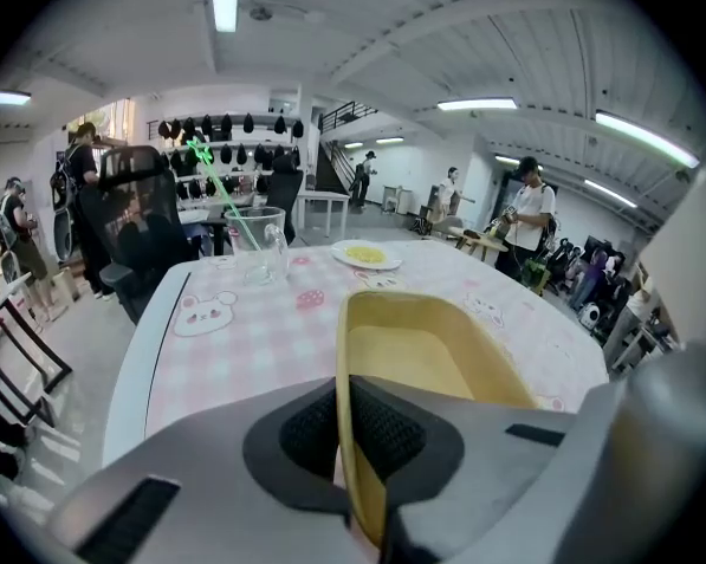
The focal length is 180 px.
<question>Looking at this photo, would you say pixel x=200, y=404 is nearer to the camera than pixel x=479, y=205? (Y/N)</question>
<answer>Y.</answer>
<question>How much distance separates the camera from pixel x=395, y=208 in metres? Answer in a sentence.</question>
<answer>Pixel x=395, y=208 lies at roughly 5.16 m from the camera.</answer>
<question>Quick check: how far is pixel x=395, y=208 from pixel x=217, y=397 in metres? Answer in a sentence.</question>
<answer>The Euclidean distance from pixel x=395, y=208 to pixel x=217, y=397 measures 5.73 m.</answer>
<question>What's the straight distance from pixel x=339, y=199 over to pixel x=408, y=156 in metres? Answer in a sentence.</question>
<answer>The distance of pixel x=339, y=199 from pixel x=408, y=156 is about 3.75 m.</answer>
